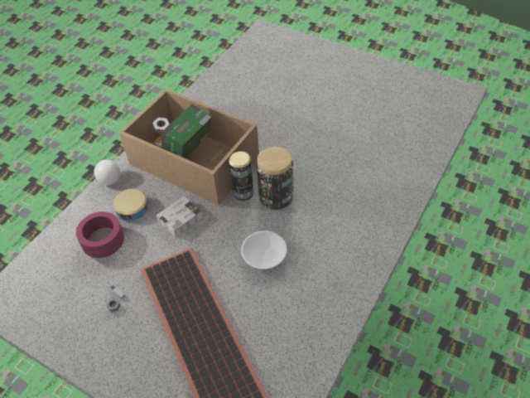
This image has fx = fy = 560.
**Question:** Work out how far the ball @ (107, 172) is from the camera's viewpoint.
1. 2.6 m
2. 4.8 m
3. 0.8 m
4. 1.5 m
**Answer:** 4

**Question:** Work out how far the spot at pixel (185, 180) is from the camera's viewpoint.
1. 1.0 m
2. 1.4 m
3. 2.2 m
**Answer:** 2

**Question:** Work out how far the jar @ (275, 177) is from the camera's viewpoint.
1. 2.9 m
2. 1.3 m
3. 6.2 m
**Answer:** 2

